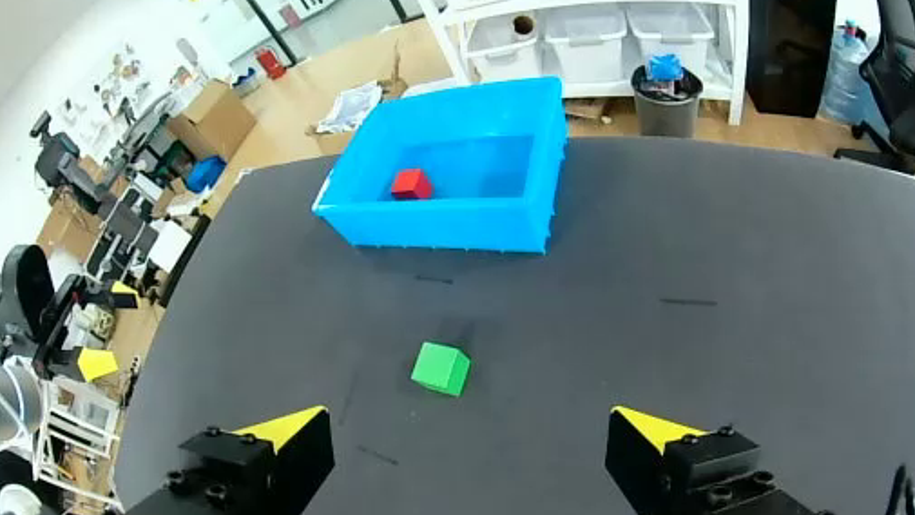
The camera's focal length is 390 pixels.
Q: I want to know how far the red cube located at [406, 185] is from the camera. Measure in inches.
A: 14.8 inches
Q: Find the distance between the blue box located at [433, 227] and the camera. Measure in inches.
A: 12.8 inches
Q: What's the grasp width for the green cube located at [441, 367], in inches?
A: 1.6 inches
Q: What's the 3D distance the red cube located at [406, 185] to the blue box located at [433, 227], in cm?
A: 8.0 centimeters
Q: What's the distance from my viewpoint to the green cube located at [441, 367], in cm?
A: 26.6 centimeters
